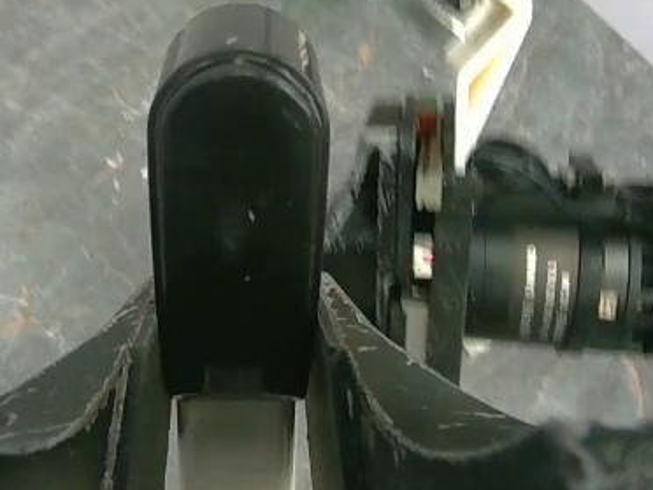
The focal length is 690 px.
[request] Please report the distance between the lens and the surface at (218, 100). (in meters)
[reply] 0.096 m, roughly.
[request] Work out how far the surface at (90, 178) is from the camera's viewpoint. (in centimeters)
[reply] Looks like 45.8 cm.
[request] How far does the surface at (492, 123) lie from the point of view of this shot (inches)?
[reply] It's roughly 23.6 in from the lens.
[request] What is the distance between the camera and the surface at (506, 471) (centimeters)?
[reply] Roughly 4.4 cm from the viewpoint.
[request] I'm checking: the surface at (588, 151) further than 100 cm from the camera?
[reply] No
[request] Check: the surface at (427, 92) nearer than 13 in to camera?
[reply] No
